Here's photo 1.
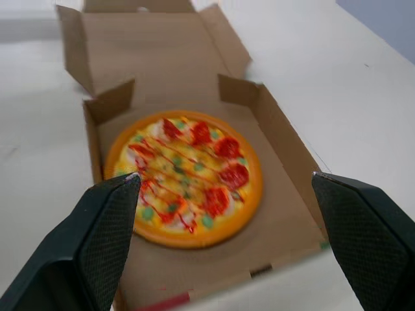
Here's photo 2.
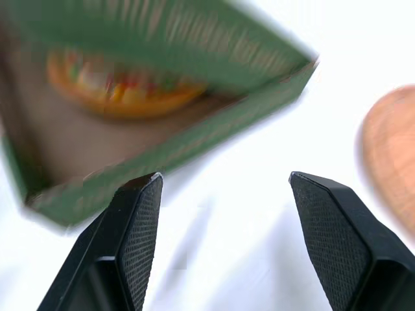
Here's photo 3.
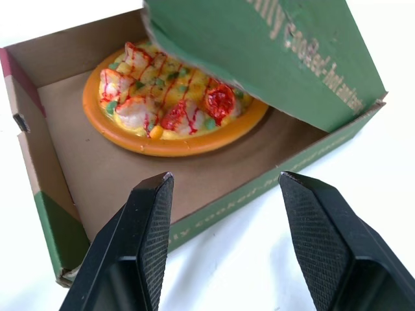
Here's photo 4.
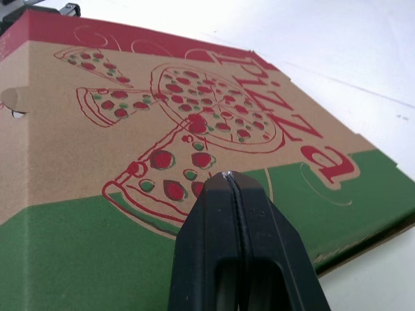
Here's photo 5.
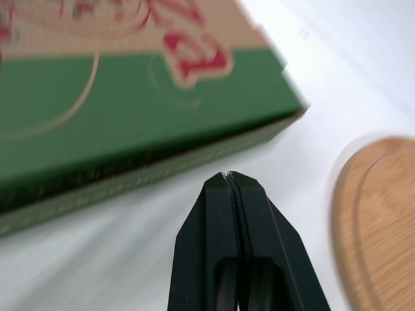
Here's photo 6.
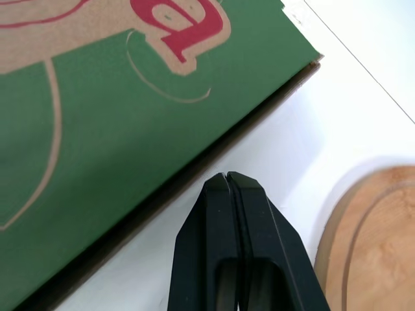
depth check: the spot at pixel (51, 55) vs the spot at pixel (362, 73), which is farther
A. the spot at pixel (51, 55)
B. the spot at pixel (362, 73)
B. the spot at pixel (362, 73)
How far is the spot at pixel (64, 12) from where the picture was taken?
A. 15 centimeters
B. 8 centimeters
B. 8 centimeters
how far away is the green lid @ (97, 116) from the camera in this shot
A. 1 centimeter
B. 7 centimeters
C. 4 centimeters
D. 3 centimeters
B. 7 centimeters
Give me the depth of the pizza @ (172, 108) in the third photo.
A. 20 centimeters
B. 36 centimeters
A. 20 centimeters
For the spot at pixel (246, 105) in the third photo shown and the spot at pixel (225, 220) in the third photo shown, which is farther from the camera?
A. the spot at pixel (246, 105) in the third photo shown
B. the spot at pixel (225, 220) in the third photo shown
A. the spot at pixel (246, 105) in the third photo shown
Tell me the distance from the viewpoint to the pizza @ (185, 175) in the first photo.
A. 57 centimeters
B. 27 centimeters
B. 27 centimeters
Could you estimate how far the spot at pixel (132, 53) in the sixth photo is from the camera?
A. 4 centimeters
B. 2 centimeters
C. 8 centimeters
C. 8 centimeters
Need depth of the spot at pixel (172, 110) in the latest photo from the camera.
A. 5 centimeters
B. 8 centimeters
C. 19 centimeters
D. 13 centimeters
B. 8 centimeters
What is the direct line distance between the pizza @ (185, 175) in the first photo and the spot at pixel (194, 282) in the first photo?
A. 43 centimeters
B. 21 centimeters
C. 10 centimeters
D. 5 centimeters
C. 10 centimeters
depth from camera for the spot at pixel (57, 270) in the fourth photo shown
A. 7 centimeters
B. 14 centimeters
A. 7 centimeters
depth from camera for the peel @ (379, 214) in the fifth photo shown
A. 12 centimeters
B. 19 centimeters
B. 19 centimeters
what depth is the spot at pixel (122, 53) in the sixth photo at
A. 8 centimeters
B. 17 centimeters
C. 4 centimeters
A. 8 centimeters
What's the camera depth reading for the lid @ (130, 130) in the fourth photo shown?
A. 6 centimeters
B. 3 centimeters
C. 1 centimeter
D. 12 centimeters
D. 12 centimeters
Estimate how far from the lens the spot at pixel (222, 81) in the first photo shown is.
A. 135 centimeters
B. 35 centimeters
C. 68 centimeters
B. 35 centimeters
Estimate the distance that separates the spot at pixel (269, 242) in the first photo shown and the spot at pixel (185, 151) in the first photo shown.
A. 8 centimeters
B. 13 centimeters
B. 13 centimeters
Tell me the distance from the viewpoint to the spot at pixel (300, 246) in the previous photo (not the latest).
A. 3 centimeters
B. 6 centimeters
B. 6 centimeters
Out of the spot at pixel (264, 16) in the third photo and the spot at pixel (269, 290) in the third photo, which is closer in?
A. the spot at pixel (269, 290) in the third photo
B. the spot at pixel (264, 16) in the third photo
B. the spot at pixel (264, 16) in the third photo
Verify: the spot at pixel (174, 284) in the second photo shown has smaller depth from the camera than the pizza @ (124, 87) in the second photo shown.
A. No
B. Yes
B. Yes
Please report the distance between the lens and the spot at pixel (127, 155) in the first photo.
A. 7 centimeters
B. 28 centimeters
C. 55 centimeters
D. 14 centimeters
B. 28 centimeters
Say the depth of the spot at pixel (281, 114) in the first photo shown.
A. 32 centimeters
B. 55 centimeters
A. 32 centimeters
